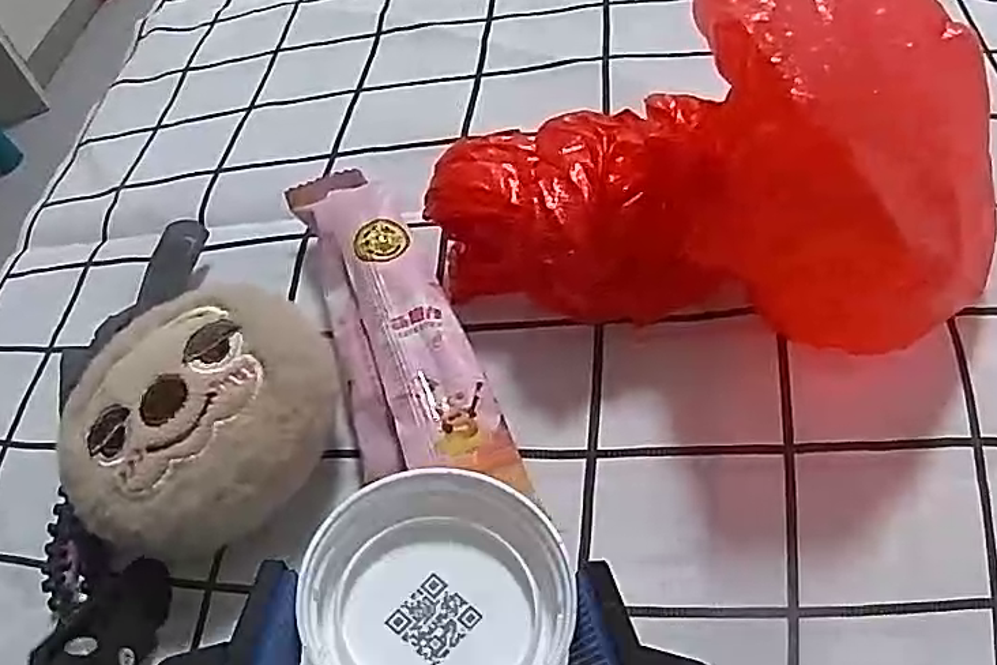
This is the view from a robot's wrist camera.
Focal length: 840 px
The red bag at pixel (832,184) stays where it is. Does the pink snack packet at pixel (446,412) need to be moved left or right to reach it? Right
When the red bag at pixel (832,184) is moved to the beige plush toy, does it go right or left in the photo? Left
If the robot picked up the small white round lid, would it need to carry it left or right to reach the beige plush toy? Left
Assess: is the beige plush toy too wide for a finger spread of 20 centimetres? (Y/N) N
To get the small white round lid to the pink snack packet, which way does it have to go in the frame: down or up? Up
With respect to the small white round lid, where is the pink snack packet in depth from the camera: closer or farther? Farther
